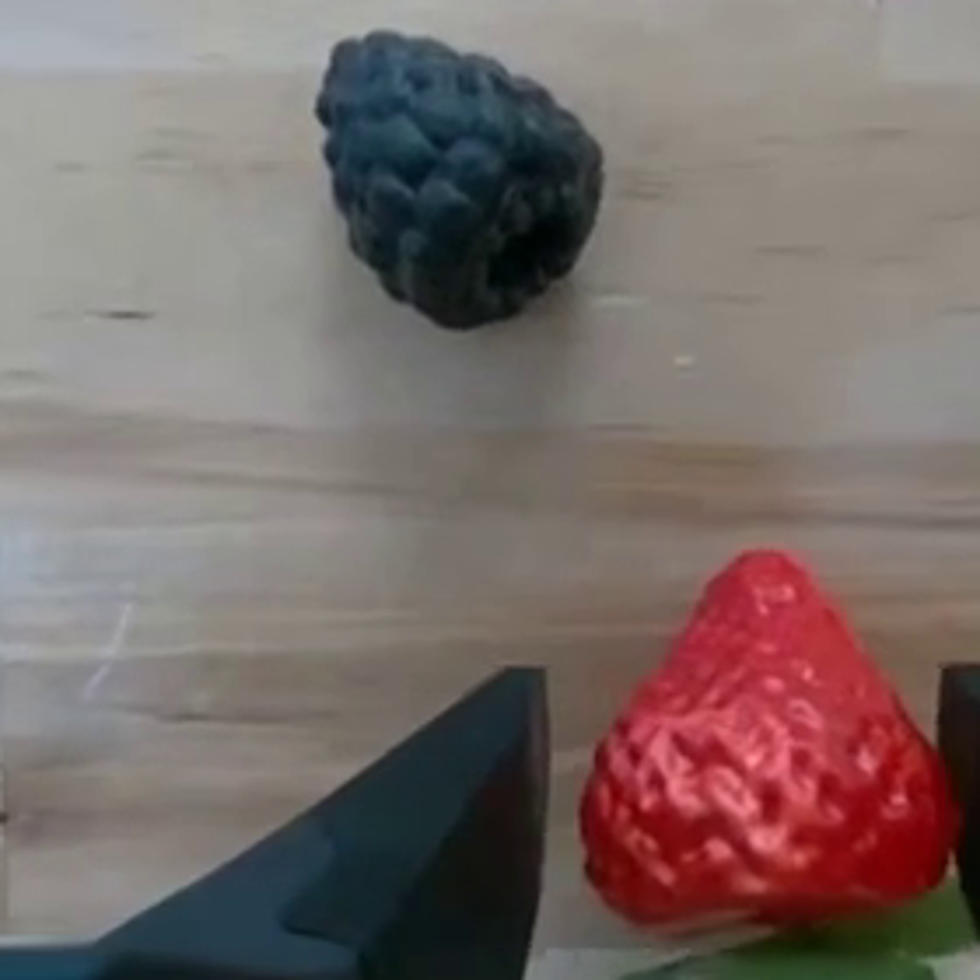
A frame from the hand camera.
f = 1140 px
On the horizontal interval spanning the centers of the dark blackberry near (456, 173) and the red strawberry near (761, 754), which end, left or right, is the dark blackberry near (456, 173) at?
Left
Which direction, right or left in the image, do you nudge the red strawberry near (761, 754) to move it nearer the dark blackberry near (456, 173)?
Left
